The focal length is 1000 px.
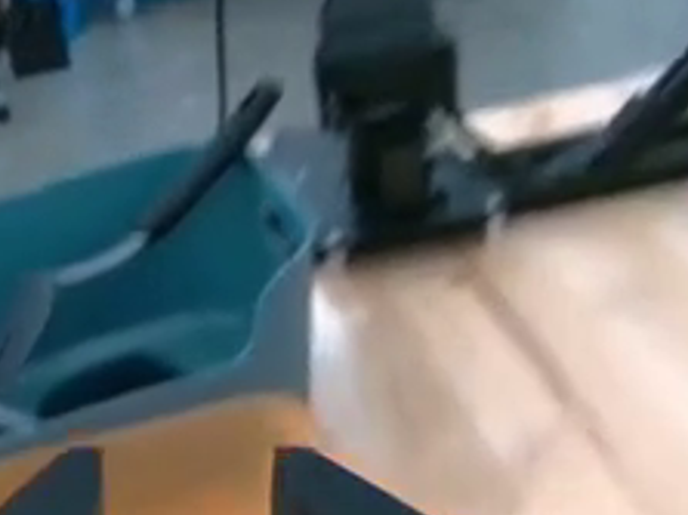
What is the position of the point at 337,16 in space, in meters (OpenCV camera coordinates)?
(-0.008, -0.150, 0.654)

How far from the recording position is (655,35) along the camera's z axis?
10.899ft

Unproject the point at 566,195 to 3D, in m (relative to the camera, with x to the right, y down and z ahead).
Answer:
(0.144, -0.040, 0.742)

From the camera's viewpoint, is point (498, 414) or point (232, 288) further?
point (232, 288)

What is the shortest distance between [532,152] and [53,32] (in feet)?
5.428

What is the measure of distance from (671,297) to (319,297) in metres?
0.205

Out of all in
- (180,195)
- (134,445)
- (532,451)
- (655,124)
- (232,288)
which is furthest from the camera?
(655,124)

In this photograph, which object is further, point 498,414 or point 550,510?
point 498,414

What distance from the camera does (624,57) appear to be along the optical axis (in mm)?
3211

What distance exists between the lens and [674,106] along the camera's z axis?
72.9 cm

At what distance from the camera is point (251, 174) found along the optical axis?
1.953 ft

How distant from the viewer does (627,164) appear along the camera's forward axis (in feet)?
2.441

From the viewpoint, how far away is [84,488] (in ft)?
0.288

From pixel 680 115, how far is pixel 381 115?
0.659ft

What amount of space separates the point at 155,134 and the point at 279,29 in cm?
88.6

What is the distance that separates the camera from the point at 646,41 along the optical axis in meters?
3.304

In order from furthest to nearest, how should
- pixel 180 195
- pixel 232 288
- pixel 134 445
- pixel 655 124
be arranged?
1. pixel 655 124
2. pixel 232 288
3. pixel 180 195
4. pixel 134 445

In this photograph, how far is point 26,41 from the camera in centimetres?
215.3

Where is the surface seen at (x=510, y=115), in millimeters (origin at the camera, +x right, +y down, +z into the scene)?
(128, -114, 882)

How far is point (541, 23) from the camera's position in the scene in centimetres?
356.1

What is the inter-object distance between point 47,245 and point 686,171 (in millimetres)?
439

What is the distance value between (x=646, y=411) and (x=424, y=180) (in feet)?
0.747

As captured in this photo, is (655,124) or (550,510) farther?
(655,124)
